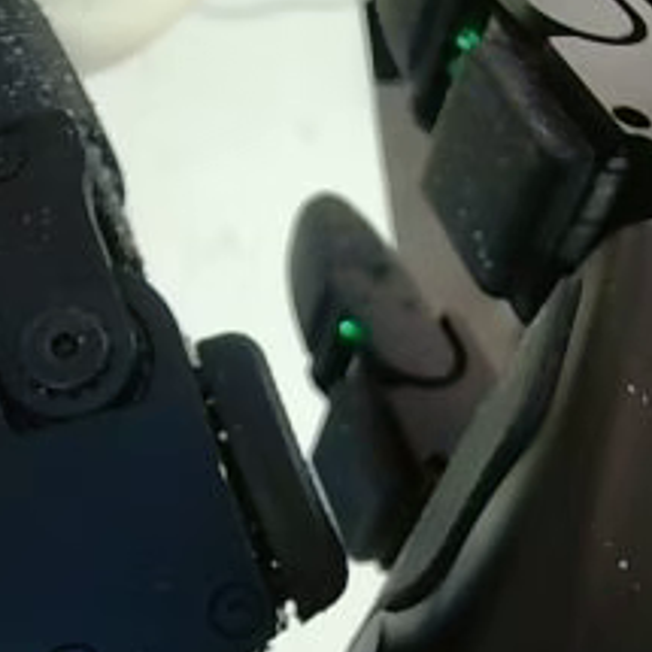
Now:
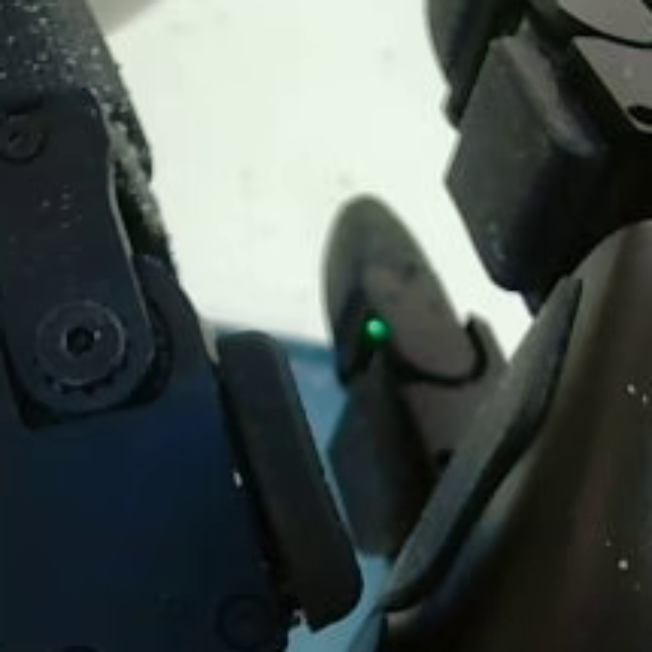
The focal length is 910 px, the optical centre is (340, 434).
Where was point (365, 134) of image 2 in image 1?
[264, 202]
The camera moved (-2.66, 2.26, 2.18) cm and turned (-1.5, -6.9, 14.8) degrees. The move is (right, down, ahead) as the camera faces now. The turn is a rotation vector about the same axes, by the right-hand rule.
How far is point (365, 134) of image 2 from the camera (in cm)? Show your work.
Same point in image 1: (264, 202)
Lens distortion: small
Corrected for the turn = (264, 202) rotated by (1.5, 6.9, -14.8) degrees = (313, 191)
Shift in y = 191 − 134 = 57 px
Pixels from centre = 191 − 434 = -243 px
Depth = (focal length × move down − pixels from centre × move ahead) / shift = (910 × 2.26 − (-243) × 2.18) / 57 = (2056.6 − (-529.74)) / 57 = 2586.34 / 57 = 45.4 cm
